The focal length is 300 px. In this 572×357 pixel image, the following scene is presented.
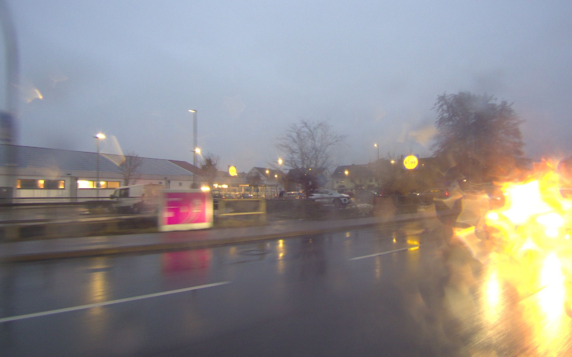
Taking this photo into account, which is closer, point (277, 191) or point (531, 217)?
point (531, 217)

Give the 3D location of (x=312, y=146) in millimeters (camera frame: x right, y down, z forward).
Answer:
(1935, -2259, 22021)

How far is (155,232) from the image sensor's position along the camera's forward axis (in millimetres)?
9676

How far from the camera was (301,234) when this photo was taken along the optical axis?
35.1ft

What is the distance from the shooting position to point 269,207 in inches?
804

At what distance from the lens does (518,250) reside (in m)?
8.18

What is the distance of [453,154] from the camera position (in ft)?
147

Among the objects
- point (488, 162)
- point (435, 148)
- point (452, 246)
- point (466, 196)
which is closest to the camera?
point (452, 246)

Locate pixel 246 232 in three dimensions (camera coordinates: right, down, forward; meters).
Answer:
(-1.27, 1.68, 9.55)

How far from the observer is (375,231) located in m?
17.6

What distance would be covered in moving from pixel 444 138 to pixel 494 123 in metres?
7.33

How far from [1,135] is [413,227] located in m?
20.9

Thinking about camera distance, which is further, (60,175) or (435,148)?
(435,148)

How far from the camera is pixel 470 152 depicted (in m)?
51.5

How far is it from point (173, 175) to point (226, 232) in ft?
128

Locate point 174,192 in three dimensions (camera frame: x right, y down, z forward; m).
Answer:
(-3.93, 0.48, 10.61)

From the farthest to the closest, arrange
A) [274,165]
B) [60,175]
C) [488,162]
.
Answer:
1. [488,162]
2. [60,175]
3. [274,165]

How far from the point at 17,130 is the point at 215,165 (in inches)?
1052

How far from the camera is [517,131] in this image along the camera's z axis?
45811 mm

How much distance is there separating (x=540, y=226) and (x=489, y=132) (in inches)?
1706

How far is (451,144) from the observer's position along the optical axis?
46.1 m

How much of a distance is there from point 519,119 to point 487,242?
50.8m

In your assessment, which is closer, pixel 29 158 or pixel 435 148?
pixel 29 158
